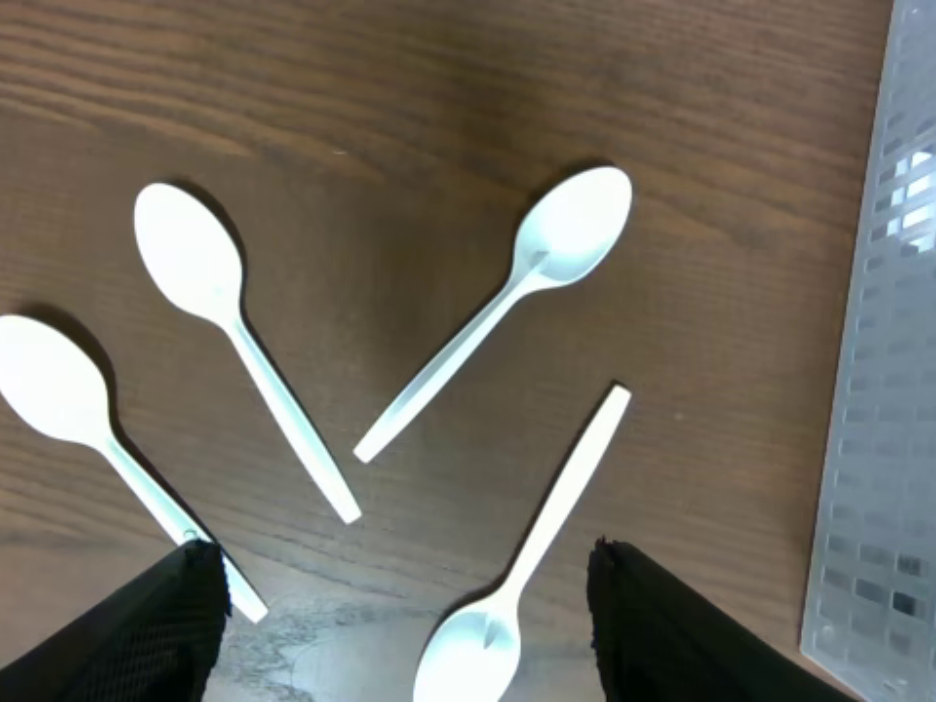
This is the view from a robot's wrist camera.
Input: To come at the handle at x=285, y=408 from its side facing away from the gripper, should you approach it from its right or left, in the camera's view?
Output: Left.
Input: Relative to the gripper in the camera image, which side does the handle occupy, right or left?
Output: Left.
